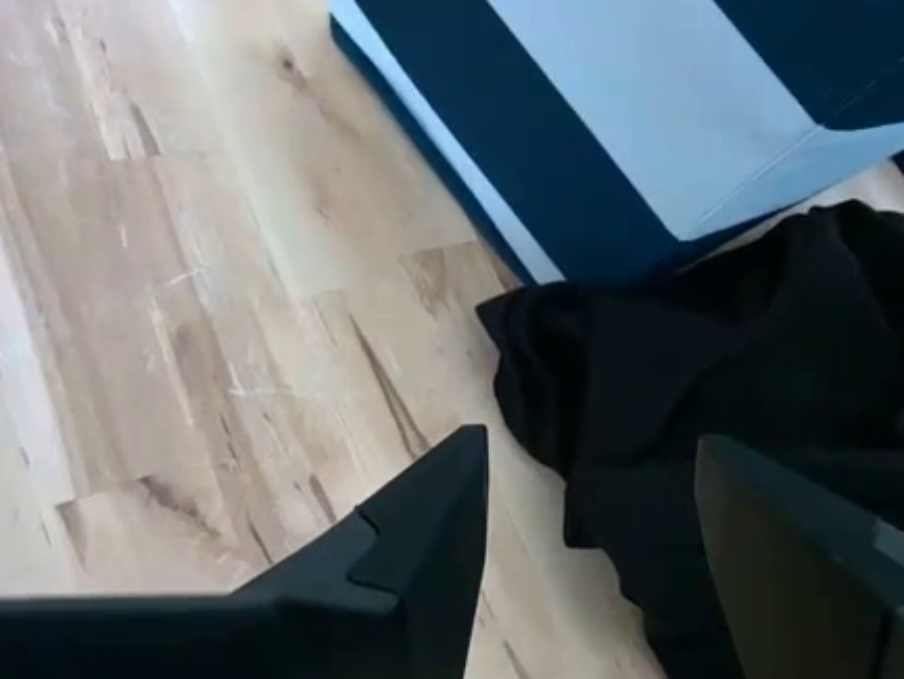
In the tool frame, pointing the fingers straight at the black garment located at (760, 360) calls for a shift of 7.0 cm to the right and 3.5 cm down.
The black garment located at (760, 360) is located 14.8 cm from the end effector's fingertips.
